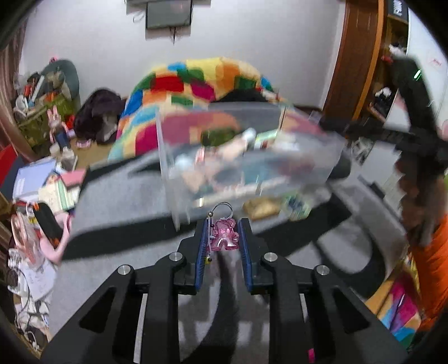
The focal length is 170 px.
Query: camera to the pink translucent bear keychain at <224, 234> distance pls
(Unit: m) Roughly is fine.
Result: 0.11 m
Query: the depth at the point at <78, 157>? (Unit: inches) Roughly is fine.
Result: 25 in
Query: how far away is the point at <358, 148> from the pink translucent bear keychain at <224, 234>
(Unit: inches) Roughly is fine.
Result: 66 in
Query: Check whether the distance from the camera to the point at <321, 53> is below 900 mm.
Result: No
